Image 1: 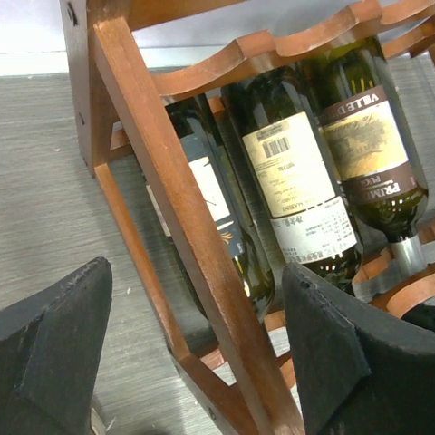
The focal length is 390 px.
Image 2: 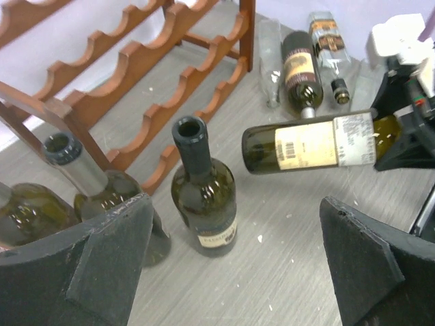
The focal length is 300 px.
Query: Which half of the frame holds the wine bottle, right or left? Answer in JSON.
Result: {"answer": "right"}
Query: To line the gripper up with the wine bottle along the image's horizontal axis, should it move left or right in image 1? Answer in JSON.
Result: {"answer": "right"}
